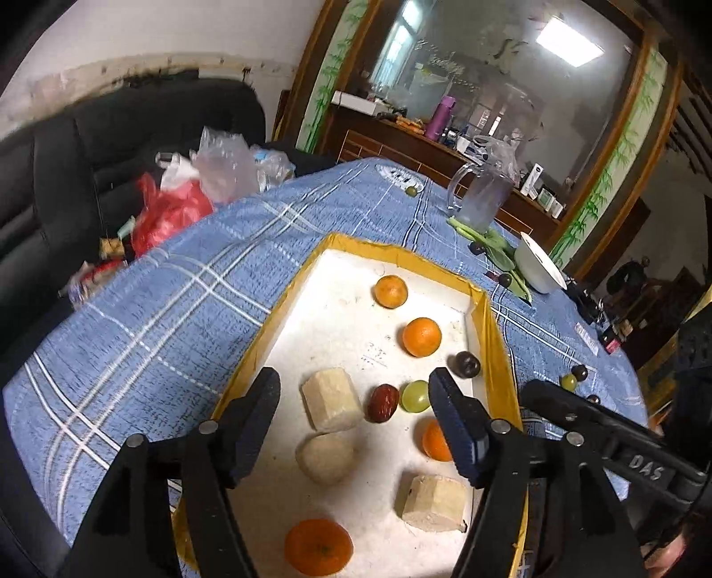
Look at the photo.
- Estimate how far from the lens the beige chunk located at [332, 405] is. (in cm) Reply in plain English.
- 15.0 centimeters from the camera.
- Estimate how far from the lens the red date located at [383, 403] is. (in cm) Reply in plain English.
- 17.9 centimeters from the camera.
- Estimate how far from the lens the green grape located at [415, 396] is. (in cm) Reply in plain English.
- 18.8 centimeters from the camera.
